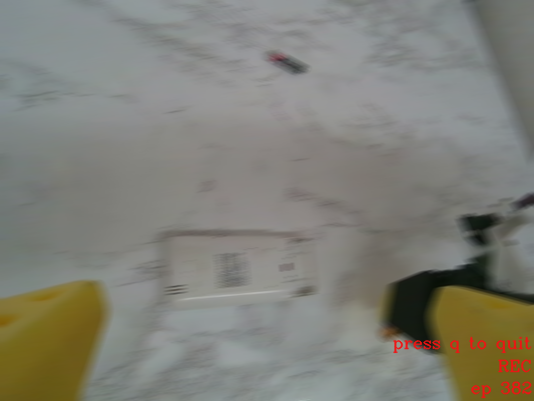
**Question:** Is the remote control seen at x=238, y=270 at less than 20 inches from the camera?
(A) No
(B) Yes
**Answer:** (B)

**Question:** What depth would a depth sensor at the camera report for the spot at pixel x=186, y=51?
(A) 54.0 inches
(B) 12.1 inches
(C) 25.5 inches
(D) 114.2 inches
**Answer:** (B)

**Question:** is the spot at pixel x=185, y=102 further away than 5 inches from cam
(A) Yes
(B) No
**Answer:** (A)

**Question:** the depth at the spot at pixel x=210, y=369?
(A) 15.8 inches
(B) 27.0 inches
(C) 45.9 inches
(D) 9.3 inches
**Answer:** (D)

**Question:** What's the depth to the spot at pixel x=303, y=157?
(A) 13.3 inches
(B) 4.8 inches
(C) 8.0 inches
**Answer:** (A)

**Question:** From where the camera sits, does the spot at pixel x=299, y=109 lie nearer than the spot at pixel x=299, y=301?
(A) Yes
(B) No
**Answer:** (B)

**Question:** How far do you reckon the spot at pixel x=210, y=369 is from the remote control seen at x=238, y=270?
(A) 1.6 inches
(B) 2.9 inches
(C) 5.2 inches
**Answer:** (B)

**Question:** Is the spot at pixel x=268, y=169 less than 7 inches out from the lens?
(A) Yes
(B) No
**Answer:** (B)

